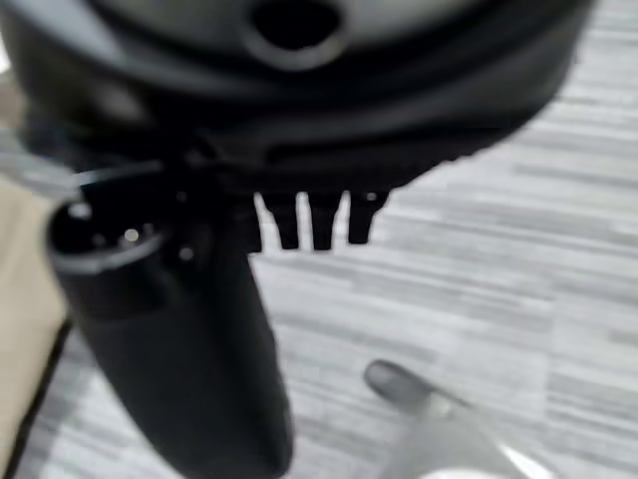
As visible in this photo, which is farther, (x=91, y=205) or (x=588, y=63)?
(x=588, y=63)

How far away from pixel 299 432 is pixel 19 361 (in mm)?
527

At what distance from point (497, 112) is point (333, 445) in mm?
607

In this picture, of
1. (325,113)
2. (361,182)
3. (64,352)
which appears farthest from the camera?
(64,352)

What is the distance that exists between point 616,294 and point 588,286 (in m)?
0.045

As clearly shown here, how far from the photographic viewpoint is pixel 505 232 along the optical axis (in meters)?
0.601

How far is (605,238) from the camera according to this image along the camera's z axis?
566mm

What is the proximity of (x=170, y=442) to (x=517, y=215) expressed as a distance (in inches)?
27.55

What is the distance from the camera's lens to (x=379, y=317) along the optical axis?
1.936 ft

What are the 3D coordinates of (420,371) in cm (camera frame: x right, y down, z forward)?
(18.6, 22.3, 54.5)

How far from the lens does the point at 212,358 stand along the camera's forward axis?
73mm

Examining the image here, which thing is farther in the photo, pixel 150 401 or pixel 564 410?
pixel 564 410

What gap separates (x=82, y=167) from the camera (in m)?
0.066

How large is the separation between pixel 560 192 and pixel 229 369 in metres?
0.757

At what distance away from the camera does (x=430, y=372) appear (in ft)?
1.776

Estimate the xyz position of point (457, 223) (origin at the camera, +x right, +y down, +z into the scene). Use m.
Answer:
(0.289, -0.054, 0.625)

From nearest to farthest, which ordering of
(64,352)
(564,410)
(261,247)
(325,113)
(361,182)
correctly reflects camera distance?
(325,113), (361,182), (261,247), (564,410), (64,352)

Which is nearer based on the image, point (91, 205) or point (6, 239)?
point (91, 205)

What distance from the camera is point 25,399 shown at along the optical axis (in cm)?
55.2

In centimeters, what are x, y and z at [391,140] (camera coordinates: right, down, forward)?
(1.4, -2.0, 5.6)

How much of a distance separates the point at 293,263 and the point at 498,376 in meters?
0.438

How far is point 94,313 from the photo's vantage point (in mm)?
63

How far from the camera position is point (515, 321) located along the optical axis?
545 millimetres
